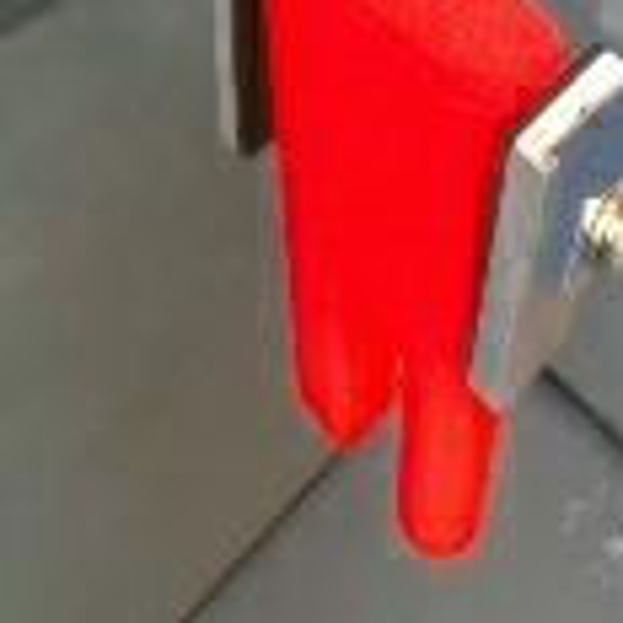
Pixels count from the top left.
- the surface at (260, 18) depth (from camera) (m): 0.147
- distance from the surface at (120, 362) to the surface at (351, 561) (m): 0.136
- larger camera distance the surface at (604, 238) or the surface at (131, 255): surface at (131, 255)
- 3D dist the surface at (260, 18) to the surface at (255, 233) (m): 0.272
